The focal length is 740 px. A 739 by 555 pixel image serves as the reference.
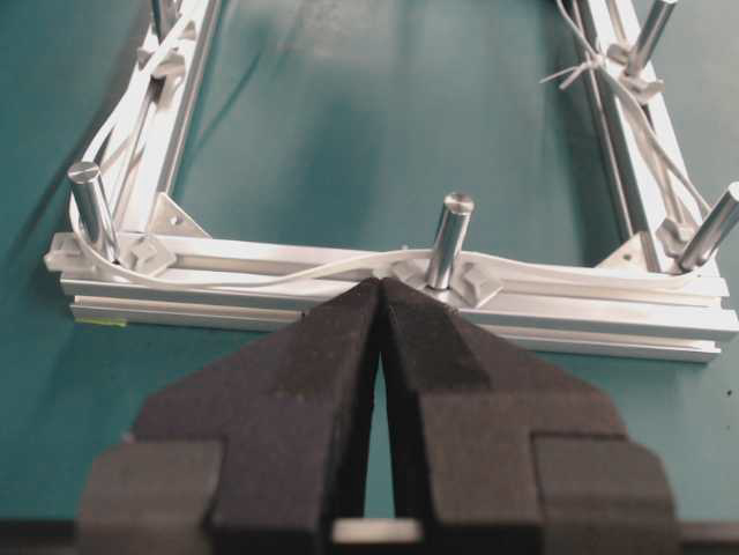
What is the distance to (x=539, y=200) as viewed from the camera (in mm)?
407

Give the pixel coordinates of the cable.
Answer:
(316, 272)

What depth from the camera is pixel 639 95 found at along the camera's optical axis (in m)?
0.420

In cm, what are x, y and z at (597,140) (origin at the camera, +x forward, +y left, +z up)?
(44.1, -14.5, 8.0)

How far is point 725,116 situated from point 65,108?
16.00 inches

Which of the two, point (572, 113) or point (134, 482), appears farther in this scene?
point (572, 113)

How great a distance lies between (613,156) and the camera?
41.8 centimetres

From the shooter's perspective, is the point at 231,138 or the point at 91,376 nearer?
the point at 91,376

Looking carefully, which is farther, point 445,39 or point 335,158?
point 445,39

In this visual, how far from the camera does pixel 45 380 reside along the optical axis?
0.315m

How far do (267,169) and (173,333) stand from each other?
0.114 m

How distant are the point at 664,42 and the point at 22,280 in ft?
1.449

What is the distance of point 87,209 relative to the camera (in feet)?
0.963

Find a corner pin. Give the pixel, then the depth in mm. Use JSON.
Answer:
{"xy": [90, 207], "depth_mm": 293}

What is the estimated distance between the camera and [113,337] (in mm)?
331

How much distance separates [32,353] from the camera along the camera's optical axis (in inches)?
12.71

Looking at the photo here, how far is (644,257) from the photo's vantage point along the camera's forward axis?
362mm

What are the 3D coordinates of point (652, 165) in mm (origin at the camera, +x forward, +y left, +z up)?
(396, -160, 58)

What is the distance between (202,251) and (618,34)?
1.022ft
